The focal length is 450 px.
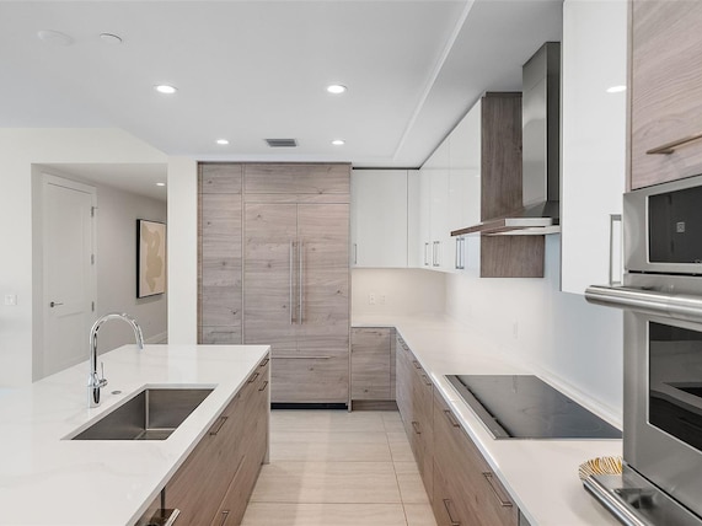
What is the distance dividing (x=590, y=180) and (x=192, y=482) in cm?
162

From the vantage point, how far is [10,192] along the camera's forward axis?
14.3 feet

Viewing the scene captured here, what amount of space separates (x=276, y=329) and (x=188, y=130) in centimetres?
198

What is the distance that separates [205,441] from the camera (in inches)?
66.4

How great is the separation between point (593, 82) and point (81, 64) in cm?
228

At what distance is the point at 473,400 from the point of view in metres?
1.99

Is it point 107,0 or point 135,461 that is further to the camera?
point 107,0

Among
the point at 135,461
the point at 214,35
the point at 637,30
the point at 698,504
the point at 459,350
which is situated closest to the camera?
the point at 698,504

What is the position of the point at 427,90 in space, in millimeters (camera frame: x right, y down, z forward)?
(420, -953, 2502)

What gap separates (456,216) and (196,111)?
1832 mm

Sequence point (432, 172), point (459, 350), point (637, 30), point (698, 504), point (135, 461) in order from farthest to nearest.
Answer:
1. point (432, 172)
2. point (459, 350)
3. point (135, 461)
4. point (637, 30)
5. point (698, 504)

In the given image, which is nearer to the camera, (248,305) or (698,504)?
(698,504)

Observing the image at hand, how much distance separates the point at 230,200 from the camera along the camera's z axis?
434 centimetres

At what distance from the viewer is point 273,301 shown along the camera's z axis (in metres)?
4.38

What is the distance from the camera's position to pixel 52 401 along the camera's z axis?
1873 millimetres

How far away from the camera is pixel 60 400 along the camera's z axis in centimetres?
189

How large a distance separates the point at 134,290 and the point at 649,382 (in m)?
6.79

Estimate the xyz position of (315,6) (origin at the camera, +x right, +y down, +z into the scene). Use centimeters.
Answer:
(-14, -99, 174)

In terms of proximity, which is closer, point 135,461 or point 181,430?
point 135,461

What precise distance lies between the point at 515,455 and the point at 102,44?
7.72 feet

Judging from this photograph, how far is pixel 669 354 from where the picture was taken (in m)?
0.91

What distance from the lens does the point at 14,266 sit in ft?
14.3

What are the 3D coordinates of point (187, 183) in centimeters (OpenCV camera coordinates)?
(-157, -76, 431)
